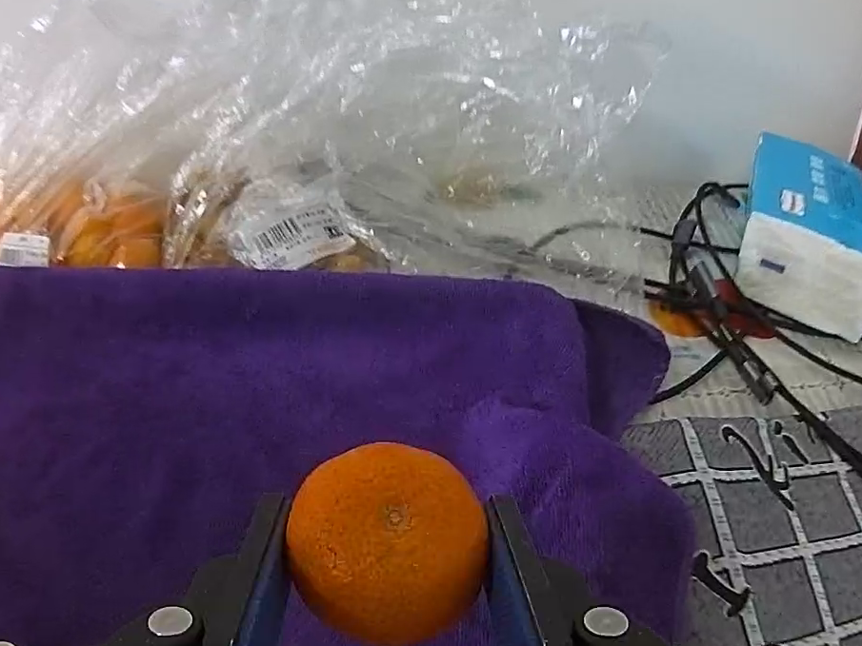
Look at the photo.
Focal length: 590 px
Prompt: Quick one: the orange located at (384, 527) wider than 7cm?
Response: No.

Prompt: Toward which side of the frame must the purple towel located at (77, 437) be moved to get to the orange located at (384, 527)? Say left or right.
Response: Right.

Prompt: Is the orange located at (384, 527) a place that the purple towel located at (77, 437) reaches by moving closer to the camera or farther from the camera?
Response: Closer.

